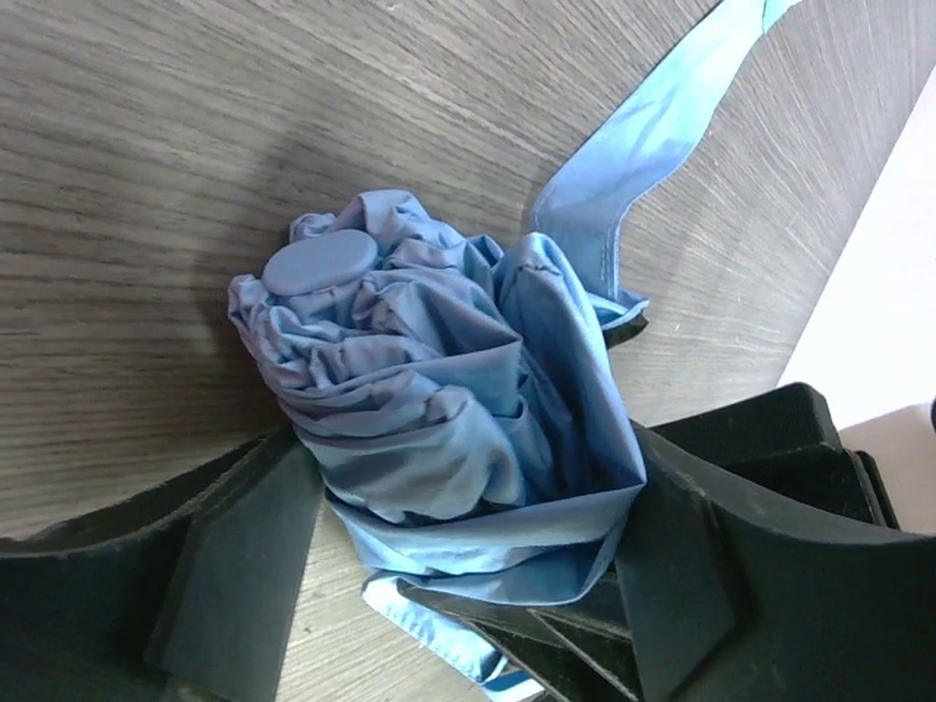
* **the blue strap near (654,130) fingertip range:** 0.14 m.
